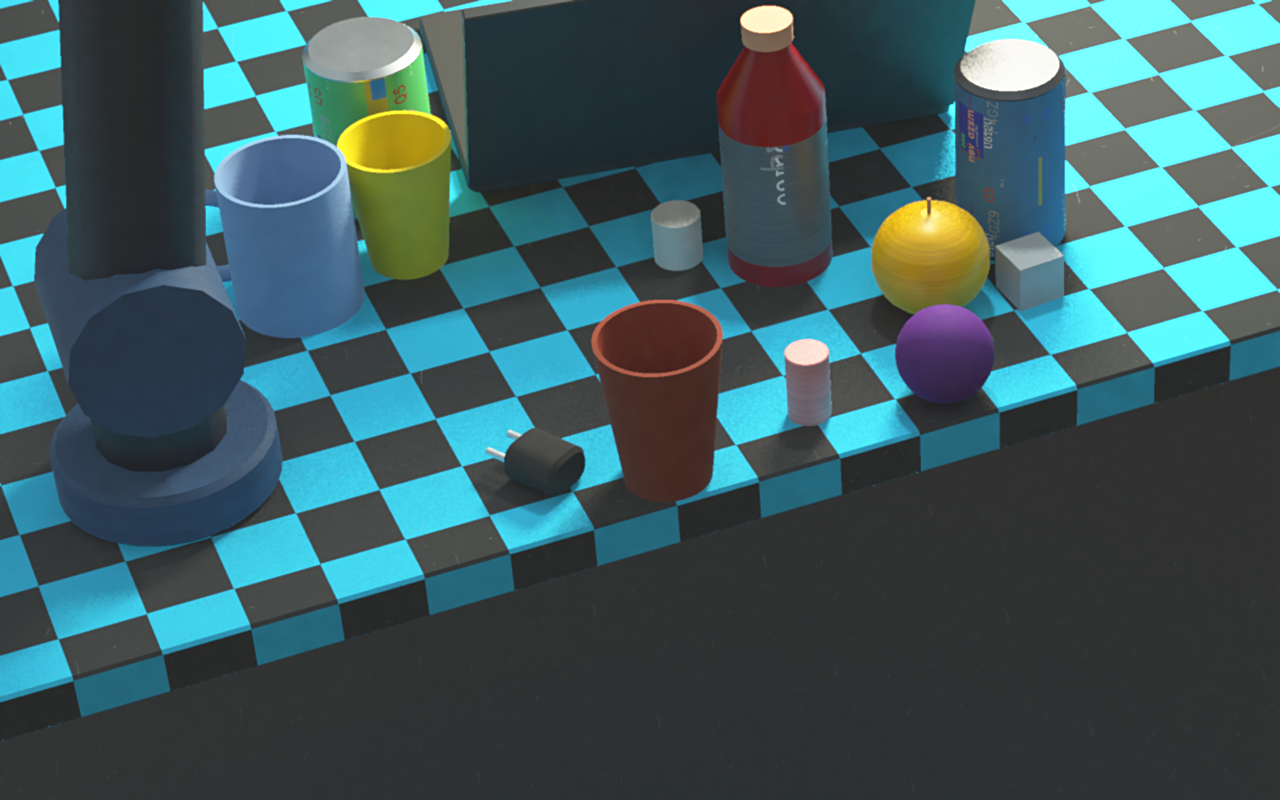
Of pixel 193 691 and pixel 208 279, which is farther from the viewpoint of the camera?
pixel 193 691

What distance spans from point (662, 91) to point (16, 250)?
1.383 ft

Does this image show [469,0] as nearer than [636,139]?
No

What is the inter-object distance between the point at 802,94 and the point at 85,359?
1.498 feet

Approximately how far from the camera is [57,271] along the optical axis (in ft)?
6.220

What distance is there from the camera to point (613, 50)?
2.083 m

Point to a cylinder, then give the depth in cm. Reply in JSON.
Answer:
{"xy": [677, 235], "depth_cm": 209.9}

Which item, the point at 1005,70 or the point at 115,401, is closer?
the point at 115,401

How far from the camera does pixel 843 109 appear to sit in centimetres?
220.6

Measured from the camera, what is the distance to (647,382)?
1872mm

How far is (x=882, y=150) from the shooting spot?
7.241 ft

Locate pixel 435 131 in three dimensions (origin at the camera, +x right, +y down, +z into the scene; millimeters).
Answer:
(-125, -164, 2116)

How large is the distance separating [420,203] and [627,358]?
0.729ft

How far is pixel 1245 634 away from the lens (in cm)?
307.8

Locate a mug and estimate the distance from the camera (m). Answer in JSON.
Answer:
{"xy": [289, 235], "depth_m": 2.043}

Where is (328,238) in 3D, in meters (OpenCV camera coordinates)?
(-0.185, -0.096, 2.057)

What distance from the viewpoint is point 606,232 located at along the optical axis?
7.068 ft

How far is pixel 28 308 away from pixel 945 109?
0.598 metres

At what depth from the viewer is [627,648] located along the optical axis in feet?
10.245
